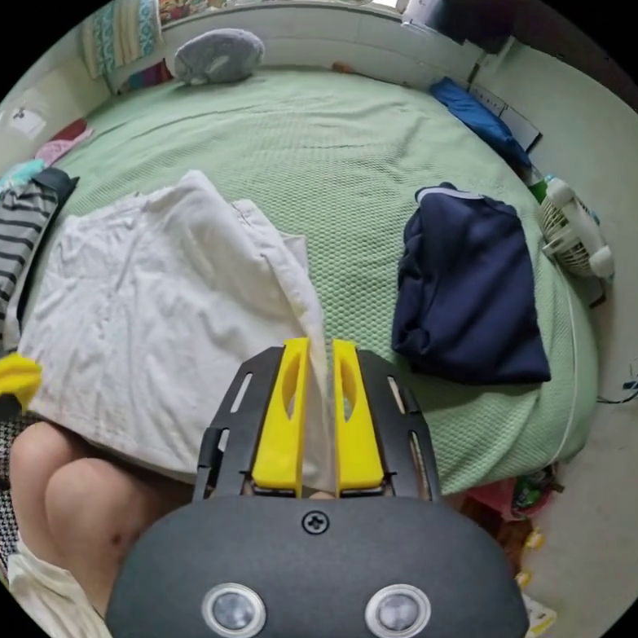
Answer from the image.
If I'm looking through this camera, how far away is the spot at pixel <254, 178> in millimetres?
339

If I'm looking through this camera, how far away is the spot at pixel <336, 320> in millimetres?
263

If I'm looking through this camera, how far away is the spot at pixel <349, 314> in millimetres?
270

